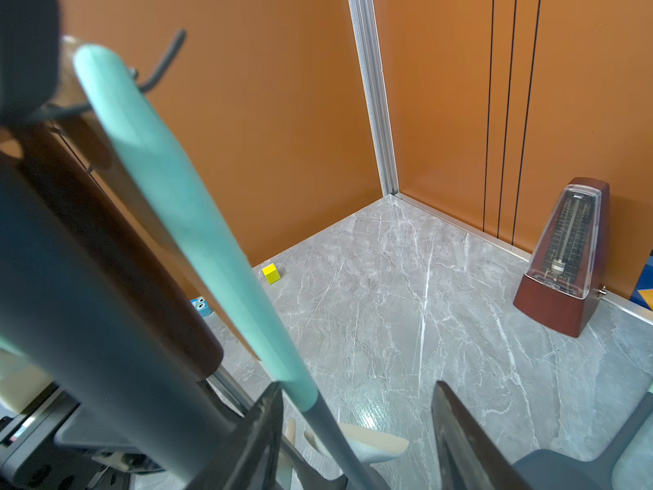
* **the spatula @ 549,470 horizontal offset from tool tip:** 19.5cm right.
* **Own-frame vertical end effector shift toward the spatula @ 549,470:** Down.
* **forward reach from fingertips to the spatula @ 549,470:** 9.1cm.
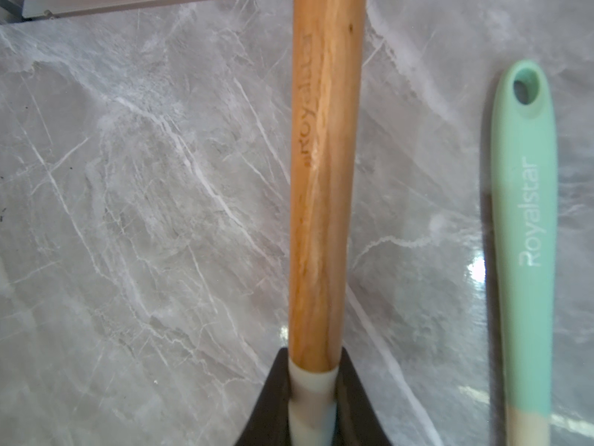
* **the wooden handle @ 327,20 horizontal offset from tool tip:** 0.3cm right.
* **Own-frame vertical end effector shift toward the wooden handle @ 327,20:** Up.
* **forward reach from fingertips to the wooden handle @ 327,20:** 1.3cm.
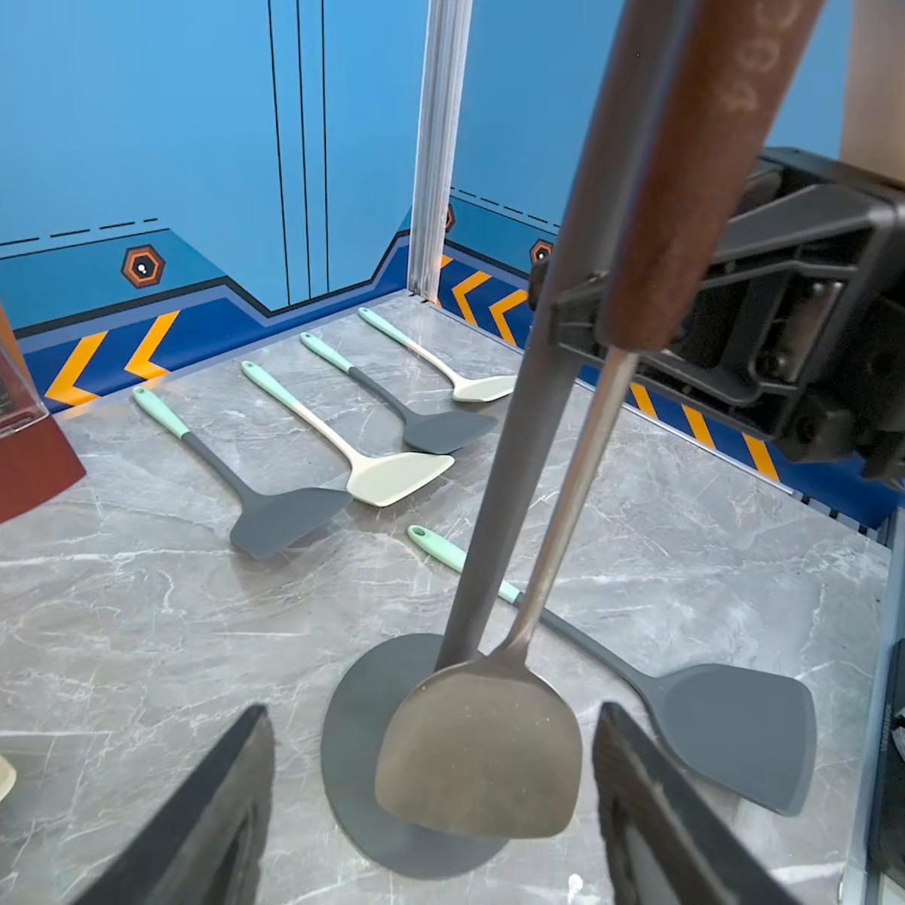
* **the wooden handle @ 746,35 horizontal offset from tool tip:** 4.7cm right.
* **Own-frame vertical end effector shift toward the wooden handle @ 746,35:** Up.
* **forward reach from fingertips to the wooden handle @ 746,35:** 3.2cm.
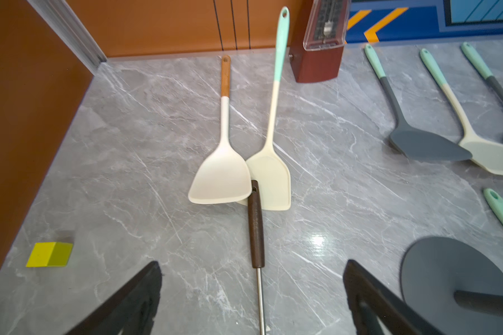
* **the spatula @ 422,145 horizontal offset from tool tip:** 27.3cm right.
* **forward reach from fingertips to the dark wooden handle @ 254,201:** 16.4cm.
